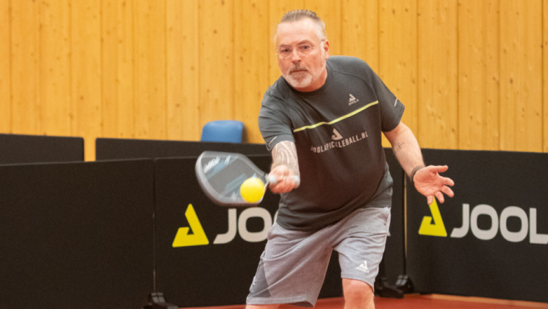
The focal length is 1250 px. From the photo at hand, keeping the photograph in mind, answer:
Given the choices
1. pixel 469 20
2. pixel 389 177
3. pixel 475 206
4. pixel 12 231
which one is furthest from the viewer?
pixel 469 20

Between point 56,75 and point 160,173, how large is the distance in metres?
8.09

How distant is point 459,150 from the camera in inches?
441

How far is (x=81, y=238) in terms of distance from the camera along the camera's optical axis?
9.73 m

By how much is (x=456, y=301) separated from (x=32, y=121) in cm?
880

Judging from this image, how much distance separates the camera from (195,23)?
58.0 feet

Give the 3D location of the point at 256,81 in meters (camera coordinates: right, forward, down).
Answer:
(-0.25, 17.50, -1.02)

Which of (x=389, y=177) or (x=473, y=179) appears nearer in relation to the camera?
(x=389, y=177)

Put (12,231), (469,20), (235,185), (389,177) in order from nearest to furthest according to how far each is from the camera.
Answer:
(235,185) → (389,177) → (12,231) → (469,20)

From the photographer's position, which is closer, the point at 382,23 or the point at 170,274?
the point at 170,274

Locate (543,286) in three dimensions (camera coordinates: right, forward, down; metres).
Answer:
(2.26, 10.49, 1.11)

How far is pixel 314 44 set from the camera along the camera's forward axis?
6.20 meters

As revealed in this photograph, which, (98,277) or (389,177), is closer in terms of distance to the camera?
(389,177)

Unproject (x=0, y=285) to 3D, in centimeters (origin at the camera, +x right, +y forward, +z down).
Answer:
(-200, 913, 95)

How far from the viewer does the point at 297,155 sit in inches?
250

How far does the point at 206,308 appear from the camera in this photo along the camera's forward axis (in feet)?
36.2

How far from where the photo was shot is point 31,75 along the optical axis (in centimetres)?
1817

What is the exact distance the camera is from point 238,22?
1753 cm

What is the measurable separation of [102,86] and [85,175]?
8.40m

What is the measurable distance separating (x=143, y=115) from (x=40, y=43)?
6.09 ft

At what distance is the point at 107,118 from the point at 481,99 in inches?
220

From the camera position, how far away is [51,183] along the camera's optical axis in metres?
9.55

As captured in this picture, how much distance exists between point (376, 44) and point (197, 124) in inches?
115
